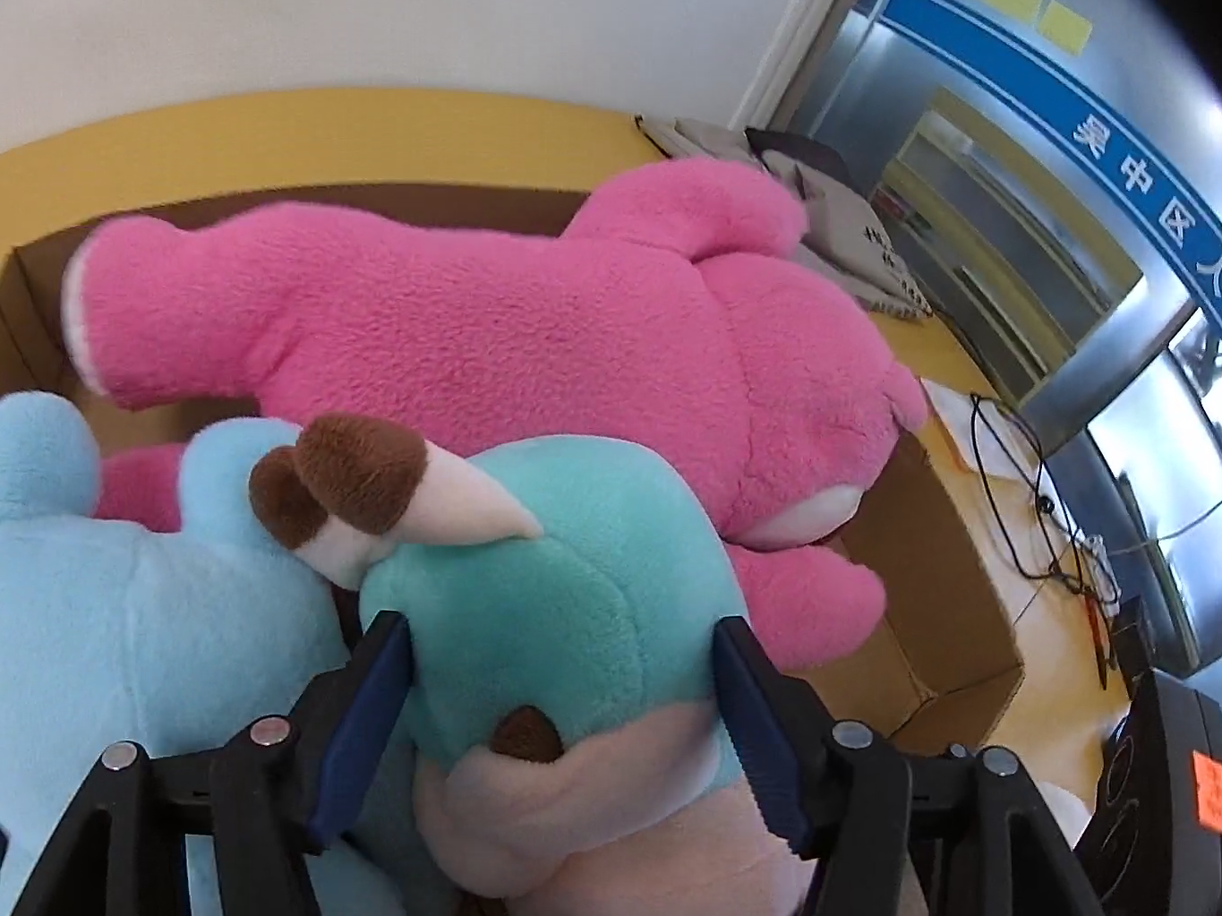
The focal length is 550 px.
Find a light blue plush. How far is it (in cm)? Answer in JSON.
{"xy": [590, 621], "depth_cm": 10.5}
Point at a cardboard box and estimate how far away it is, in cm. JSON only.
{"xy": [938, 674], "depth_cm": 25.2}
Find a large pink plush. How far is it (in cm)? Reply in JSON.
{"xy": [665, 326], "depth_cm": 19.4}
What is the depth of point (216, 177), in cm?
35.2
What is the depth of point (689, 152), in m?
0.563
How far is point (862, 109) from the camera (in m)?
0.641
